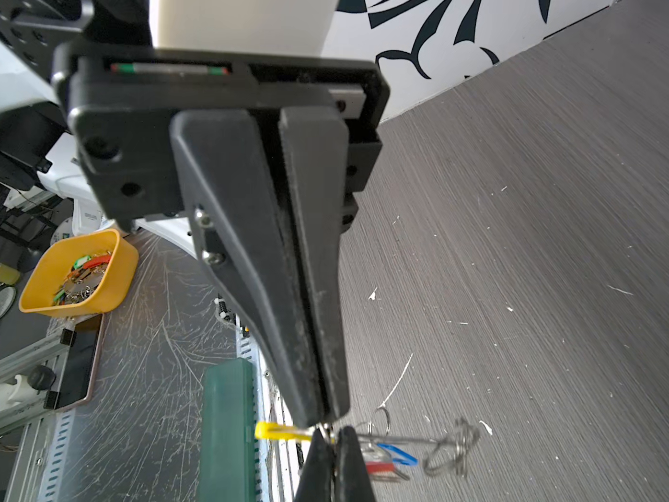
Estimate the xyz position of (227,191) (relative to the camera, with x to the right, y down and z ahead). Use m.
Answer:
(-0.027, -0.014, 0.082)

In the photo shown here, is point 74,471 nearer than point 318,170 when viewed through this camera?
No

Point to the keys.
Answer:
(394, 455)

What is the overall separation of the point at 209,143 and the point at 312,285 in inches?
1.69

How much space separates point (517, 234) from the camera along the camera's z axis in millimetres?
442

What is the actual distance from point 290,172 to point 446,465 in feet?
1.243

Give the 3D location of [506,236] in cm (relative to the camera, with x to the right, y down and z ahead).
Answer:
(23.7, -1.8, 44.7)

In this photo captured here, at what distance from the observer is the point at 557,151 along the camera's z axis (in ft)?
1.577

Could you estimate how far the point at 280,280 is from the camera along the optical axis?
82 millimetres

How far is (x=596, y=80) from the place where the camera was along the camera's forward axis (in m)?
0.515

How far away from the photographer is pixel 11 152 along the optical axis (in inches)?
12.04

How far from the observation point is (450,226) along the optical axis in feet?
1.590

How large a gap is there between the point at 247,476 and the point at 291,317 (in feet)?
1.340

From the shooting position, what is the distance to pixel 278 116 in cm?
9.5

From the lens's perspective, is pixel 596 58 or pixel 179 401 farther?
pixel 596 58

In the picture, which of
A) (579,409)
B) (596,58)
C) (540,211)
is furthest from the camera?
(596,58)

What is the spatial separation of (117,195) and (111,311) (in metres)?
0.684

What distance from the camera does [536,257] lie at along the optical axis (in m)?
0.419
